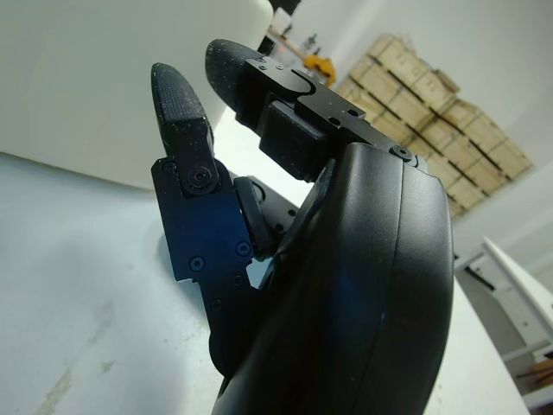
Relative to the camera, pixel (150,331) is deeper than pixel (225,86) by 53 millimetres.
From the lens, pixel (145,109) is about 169 millimetres away.
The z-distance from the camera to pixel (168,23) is 141 millimetres.
